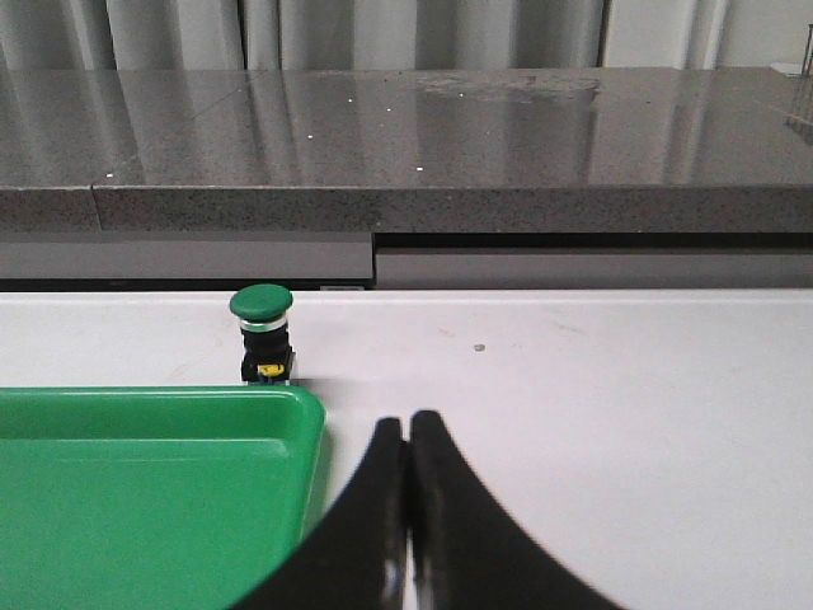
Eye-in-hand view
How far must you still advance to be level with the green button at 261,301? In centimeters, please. 26 cm in the pointing direction.
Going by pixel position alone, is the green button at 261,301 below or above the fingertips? In the photo, the green button at 261,301 is above the fingertips.
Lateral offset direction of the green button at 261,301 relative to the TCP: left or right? That's left.
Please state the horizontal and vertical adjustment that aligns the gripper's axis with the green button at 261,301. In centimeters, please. Move 9 cm left and 7 cm down.
